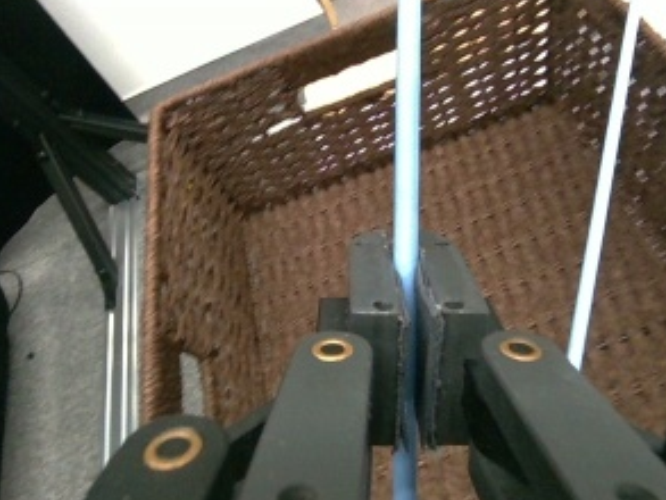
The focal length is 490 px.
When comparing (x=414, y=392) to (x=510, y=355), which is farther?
(x=414, y=392)

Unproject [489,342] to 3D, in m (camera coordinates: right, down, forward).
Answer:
(0.023, 0.014, 0.072)

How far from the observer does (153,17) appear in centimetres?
125.2

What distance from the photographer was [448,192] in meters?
0.339

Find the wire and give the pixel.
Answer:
(408, 142)

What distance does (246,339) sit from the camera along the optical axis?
31.0 cm

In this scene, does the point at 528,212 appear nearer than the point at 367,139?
Yes

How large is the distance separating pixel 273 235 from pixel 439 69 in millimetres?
164

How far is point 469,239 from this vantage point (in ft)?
1.042

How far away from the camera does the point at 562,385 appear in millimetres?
63

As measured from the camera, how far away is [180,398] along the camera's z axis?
0.225 meters

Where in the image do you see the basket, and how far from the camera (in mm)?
[503, 198], 323 mm

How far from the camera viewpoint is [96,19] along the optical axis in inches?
48.28

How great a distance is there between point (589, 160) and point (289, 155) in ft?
0.663

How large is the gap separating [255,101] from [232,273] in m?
0.111

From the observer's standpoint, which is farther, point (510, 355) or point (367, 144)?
point (367, 144)

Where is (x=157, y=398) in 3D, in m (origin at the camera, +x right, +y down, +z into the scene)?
(-0.074, 0.063, 0.210)

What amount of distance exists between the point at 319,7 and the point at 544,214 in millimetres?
1213

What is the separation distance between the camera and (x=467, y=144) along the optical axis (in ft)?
1.157
